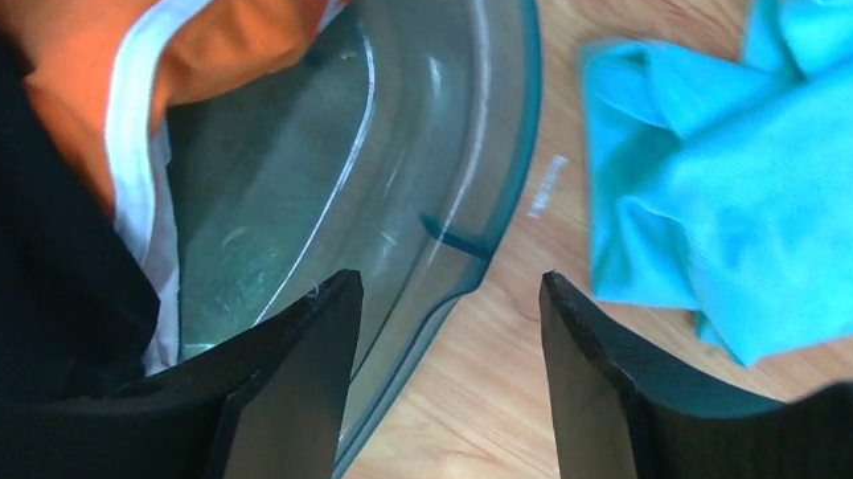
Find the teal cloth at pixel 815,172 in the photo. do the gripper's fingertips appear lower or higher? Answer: Lower.
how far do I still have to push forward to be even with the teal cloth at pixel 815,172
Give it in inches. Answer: Roughly 2.2 inches.
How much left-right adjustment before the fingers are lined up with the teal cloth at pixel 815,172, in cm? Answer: Right 12.4 centimeters.
